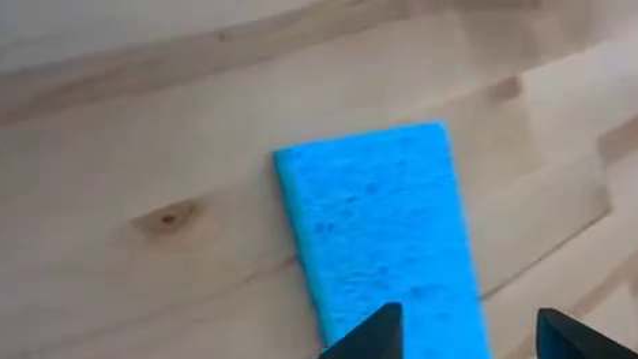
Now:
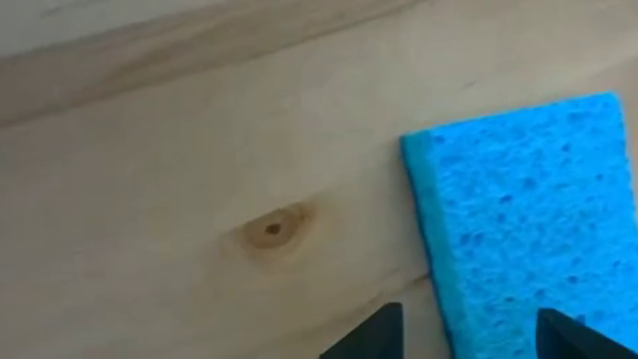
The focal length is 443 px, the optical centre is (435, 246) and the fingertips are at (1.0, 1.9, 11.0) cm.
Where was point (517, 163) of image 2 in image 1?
[362, 172]
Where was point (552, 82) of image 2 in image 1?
[398, 112]
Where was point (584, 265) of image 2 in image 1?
[416, 253]
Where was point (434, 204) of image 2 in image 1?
[297, 202]
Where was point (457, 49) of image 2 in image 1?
[320, 87]
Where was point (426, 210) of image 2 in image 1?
[293, 207]
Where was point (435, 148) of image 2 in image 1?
[295, 160]
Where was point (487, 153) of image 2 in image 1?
[337, 165]
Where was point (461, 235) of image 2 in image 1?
[316, 225]
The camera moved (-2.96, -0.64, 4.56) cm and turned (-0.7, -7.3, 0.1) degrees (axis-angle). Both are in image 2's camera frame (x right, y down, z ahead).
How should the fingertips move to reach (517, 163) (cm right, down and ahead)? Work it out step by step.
In image 1: (362, 172)
Lens distortion: small
Without the rotation = (362, 172) rotated by (0.7, 7.3, -0.1) degrees = (419, 167)
Shift in x = 419 - 517 = -98 px
Pixels from centre = 419 - 435 = -16 px
Depth = (focal length * move right - pixels from centre * move ahead) / shift = (443 * (-2.96) - (-16) * 4.56) / (-98) = (-1311.28 - (-72.96)) / (-98) = -1238.32 / (-98) = 12.6 cm
Right of the camera = (x - centre x) * depth / focal length = (517 - 435) * 12.6 / 443 = 2.3 cm
Down from the camera = (y - centre y) * depth / focal length = (163 - 246) * 12.6 / 443 = -2.4 cm
Offset = (right, down, depth) - fingertips = (2.3, -2.4, 12.6) - (1.0, 1.9, 11.0) = (1.3, -4.3, 1.6) cm
Between the fingers? no
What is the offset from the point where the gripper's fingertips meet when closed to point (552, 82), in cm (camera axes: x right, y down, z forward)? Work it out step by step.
In image 1: (398, 112)
Lens distortion: small
Without the rotation = (398, 112) rotated by (0.7, 7.3, -0.1) degrees = (454, 106)
Shift in x = 454 - 552 = -98 px
Pixels from centre = 454 - 435 = 19 px
Depth = (focal length * move right - pixels from centre * move ahead) / shift = (443 * (-2.96) - 19 * 4.56) / (-98) = (-1311.28 - 86.64) / (-98) = -1397.92 / (-98) = 14.3 cm
Right of the camera = (x - centre x) * depth / focal length = (552 - 435) * 14.3 / 443 = 3.8 cm
Down from the camera = (y - centre y) * depth / focal length = (82 - 246) * 14.3 / 443 = -5.3 cm
Offset = (right, down, depth) - fingertips = (3.8, -5.3, 14.3) - (1.0, 1.9, 11.0) = (2.8, -7.2, 3.3) cm
Between the fingers? no
